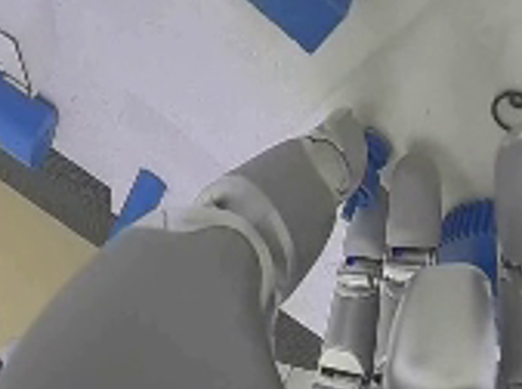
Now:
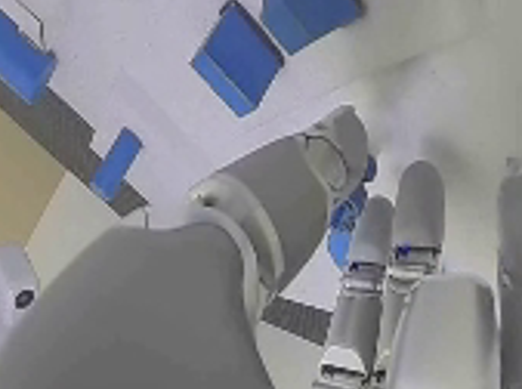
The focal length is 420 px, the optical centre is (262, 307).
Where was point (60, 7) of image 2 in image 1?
[38, 23]
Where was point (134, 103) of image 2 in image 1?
[148, 131]
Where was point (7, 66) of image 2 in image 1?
out of view
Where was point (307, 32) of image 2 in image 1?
out of view
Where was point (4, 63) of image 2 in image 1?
out of view
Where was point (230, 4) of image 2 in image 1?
out of view
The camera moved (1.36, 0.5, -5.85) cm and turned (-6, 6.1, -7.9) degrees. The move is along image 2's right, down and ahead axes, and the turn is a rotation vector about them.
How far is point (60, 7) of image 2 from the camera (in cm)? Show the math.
In image 1: (38, 23)
Lens distortion: too large to triangulate
Estimated depth ≈ 16.9 cm
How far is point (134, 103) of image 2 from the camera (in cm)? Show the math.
In image 1: (148, 131)
Lens distortion: too large to triangulate
Estimated depth ≈ 21.9 cm
